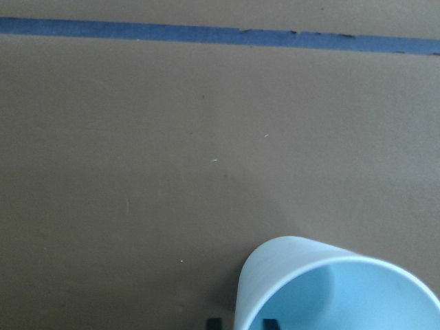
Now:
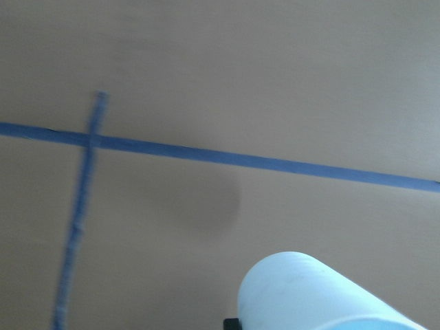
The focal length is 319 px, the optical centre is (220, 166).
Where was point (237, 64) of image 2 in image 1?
out of view
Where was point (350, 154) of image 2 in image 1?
out of view
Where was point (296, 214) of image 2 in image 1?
out of view
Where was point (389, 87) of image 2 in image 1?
out of view
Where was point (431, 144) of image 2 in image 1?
out of view
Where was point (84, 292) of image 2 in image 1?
out of view
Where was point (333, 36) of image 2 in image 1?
out of view
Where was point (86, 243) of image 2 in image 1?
out of view
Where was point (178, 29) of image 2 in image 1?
out of view
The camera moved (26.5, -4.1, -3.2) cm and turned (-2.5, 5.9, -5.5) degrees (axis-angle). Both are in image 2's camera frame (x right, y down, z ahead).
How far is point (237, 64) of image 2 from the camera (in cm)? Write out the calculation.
Same point in image 1: out of view, so can't triangulate
Depth ≈ 26.1 cm
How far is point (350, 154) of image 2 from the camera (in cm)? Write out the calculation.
Same point in image 1: out of view, so can't triangulate
Depth ≈ 27.8 cm
